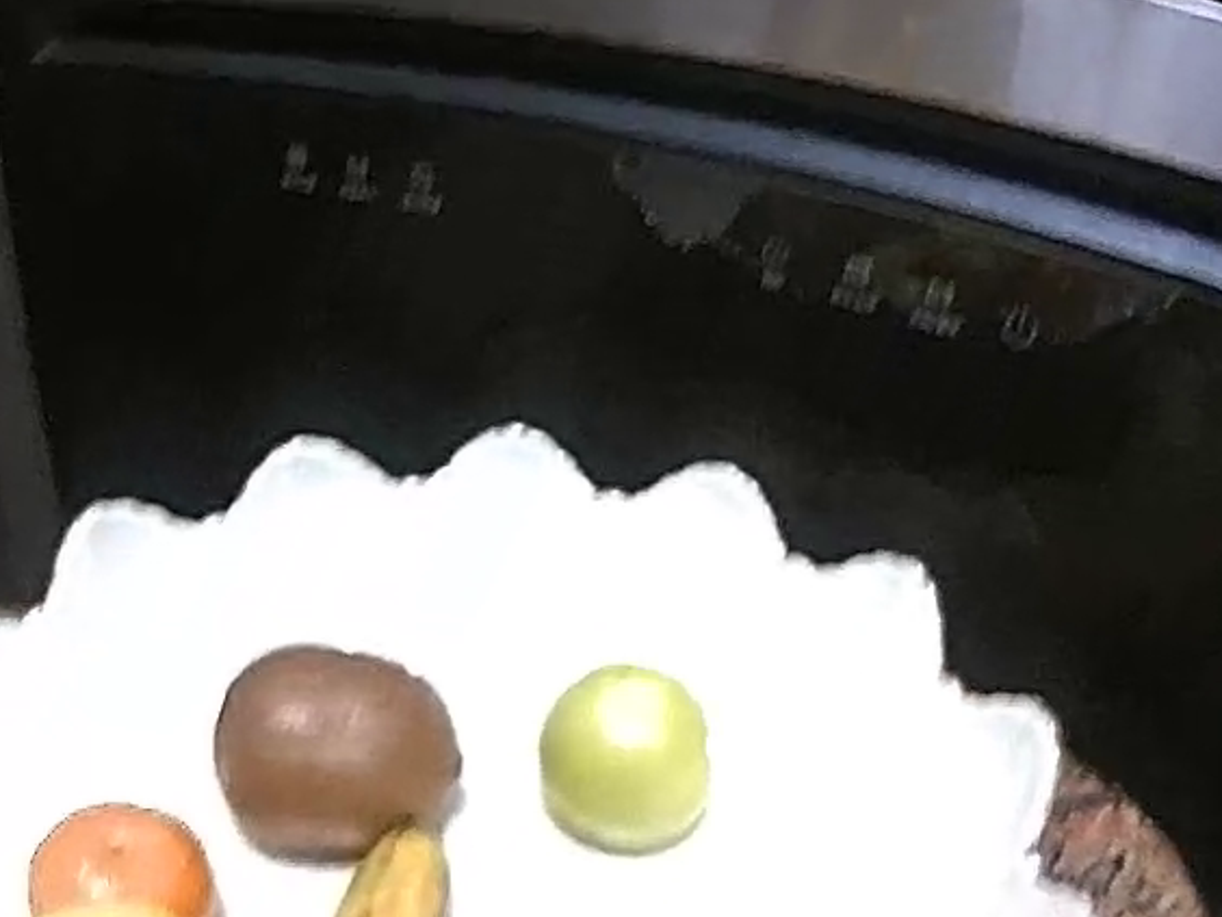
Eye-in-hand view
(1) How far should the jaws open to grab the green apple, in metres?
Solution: 0.043 metres
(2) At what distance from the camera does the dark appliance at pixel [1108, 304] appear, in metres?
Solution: 0.360 metres
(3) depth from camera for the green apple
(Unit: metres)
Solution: 0.334 metres
